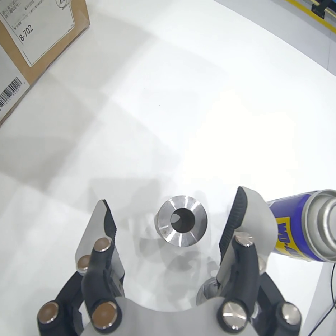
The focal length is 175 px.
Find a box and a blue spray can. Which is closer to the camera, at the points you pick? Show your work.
Box: at (7, 71), depth ≈ 14.0 cm
Blue spray can: at (311, 229), depth ≈ 9.6 cm
Depths: 9.6 < 14.0
Closer: blue spray can
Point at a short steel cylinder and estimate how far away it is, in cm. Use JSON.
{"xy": [180, 221], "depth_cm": 13.5}
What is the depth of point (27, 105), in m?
0.17
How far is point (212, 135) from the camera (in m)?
0.20
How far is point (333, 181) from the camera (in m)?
0.21
